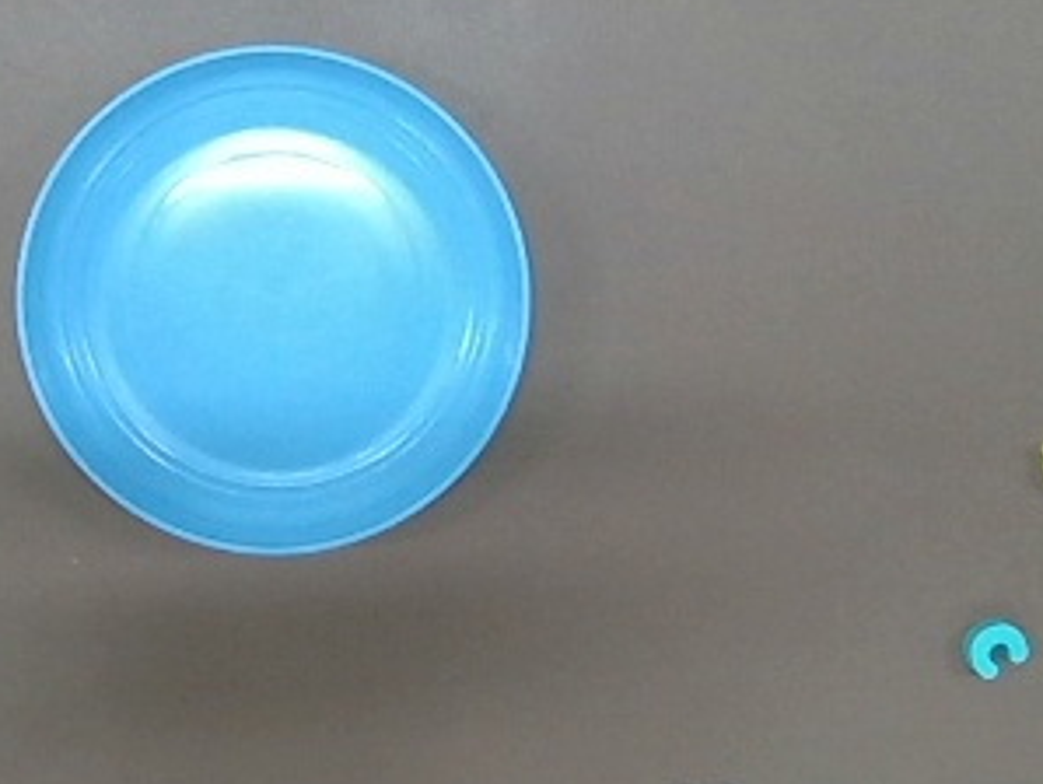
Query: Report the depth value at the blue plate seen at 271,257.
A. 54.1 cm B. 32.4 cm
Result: A. 54.1 cm
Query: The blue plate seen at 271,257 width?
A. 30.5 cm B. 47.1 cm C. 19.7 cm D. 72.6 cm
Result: C. 19.7 cm
